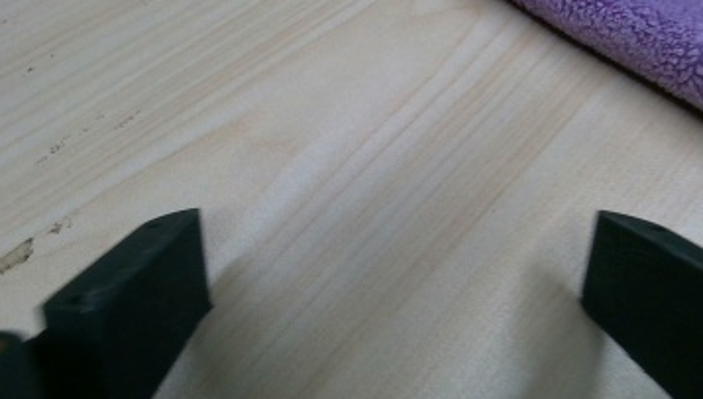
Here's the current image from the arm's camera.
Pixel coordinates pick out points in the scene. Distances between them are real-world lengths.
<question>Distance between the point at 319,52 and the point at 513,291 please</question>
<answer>~91 millimetres</answer>
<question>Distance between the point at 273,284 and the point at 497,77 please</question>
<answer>~91 millimetres</answer>
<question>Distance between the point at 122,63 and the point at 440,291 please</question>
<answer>~118 millimetres</answer>
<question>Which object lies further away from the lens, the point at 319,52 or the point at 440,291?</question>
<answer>the point at 319,52</answer>
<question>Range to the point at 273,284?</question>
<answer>~101 millimetres</answer>
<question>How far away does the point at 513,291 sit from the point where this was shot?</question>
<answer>~100 millimetres</answer>
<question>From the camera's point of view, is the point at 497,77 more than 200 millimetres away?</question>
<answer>no</answer>
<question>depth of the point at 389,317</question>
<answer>~98 millimetres</answer>
